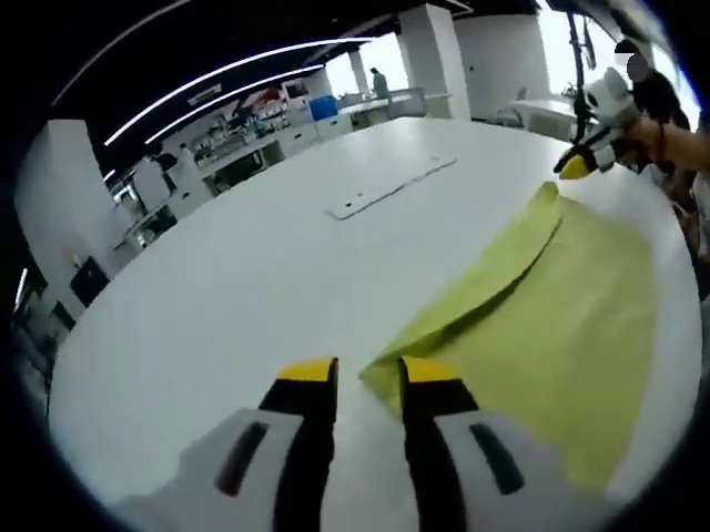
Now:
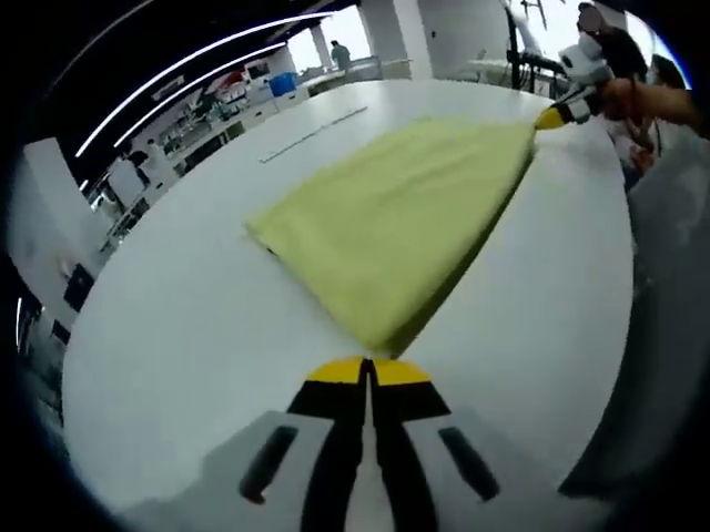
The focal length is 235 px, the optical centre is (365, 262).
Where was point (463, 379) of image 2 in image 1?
out of view
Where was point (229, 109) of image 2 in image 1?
[263, 125]
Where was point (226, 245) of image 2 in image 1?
hidden
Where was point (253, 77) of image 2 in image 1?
[291, 96]
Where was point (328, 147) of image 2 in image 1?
[442, 223]
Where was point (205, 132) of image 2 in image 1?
[239, 146]
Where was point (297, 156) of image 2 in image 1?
[395, 226]
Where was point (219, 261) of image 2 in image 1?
hidden
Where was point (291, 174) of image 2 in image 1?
[400, 263]
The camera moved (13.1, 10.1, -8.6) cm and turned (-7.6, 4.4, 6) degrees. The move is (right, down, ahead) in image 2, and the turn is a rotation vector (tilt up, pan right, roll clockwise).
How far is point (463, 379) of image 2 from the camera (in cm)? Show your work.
In image 1: out of view, so can't triangulate
Estimated depth ≈ 11.0 cm
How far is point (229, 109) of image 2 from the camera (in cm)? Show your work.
In image 1: (263, 125)
Lens distortion: too large to triangulate
Estimated depth ≈ 382.8 cm
